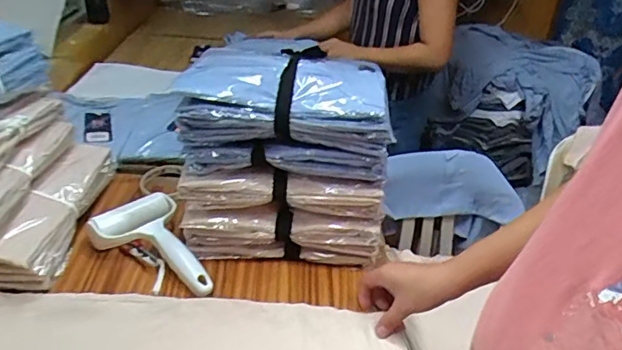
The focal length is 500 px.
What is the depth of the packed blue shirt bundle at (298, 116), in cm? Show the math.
Edge pixels: (172, 90), (387, 99)
Real size ≈ 28.6 cm
Apparent size = √((387 − 172)² + (99 − 90)²) = 215 px
Distance = focal length × real size ÷ apparent size = 500 × 28.6 ÷ 215 = 66.5 cm
